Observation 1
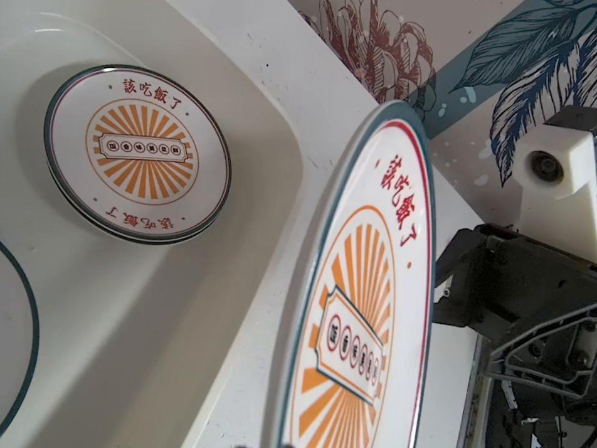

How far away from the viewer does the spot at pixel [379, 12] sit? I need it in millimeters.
700
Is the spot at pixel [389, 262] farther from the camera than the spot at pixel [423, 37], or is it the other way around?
spot at pixel [423, 37]
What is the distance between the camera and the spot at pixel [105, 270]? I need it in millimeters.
356
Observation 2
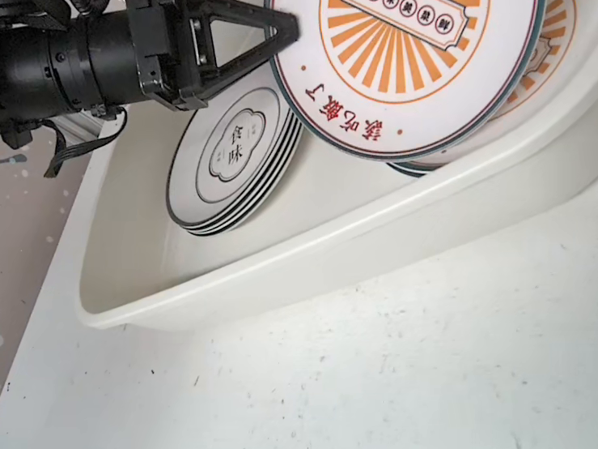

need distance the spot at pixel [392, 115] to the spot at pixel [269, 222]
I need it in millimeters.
162
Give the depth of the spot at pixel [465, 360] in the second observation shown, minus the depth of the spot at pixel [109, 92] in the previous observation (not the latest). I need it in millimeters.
-111
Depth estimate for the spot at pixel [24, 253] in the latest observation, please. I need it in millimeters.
864
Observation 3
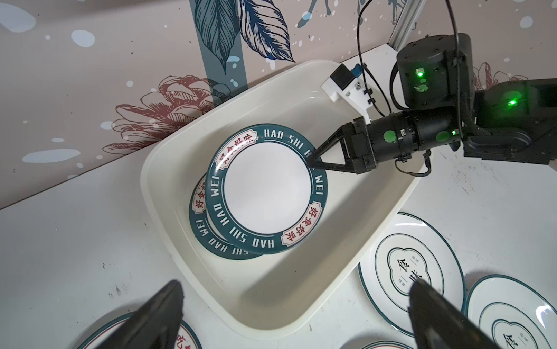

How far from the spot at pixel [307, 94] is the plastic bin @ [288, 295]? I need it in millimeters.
404
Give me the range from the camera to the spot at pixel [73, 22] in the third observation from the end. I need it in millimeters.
411
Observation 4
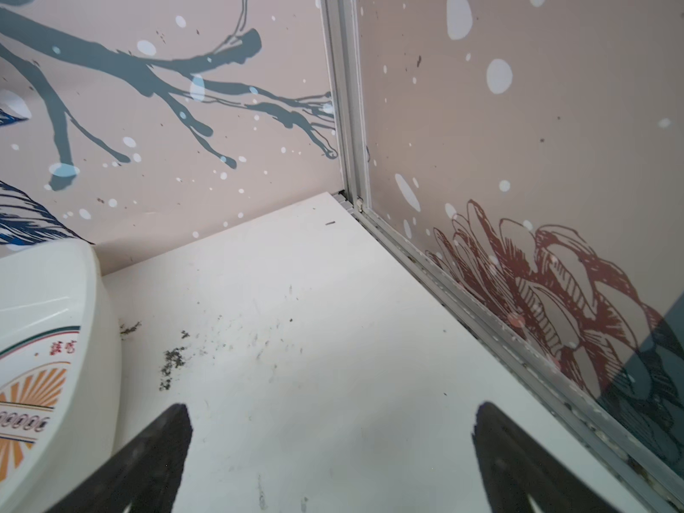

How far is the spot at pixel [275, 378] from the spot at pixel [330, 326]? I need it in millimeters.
73
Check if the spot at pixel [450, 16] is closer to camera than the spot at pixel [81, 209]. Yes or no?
Yes.
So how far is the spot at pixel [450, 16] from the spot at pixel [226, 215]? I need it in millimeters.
398
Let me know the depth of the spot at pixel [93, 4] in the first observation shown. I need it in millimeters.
404
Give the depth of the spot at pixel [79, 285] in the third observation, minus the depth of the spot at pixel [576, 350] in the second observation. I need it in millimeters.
110
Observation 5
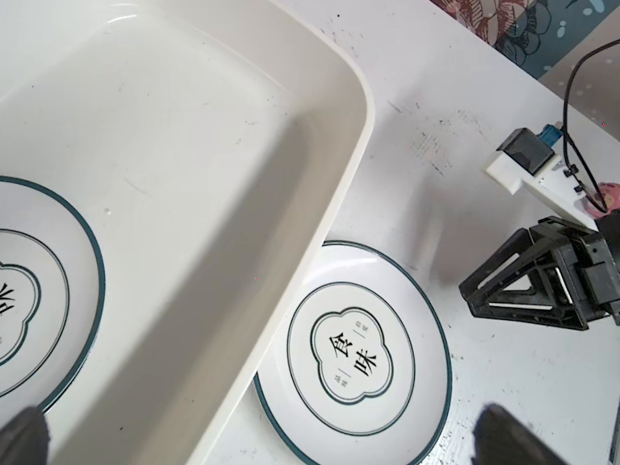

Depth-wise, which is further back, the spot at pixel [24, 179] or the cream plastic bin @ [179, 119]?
cream plastic bin @ [179, 119]
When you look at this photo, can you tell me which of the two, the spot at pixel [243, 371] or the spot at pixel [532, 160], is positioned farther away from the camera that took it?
spot at pixel [532, 160]
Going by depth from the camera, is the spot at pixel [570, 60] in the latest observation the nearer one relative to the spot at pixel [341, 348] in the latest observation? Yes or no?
No.
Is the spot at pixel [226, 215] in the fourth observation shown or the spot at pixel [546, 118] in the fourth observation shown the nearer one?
spot at pixel [546, 118] in the fourth observation shown
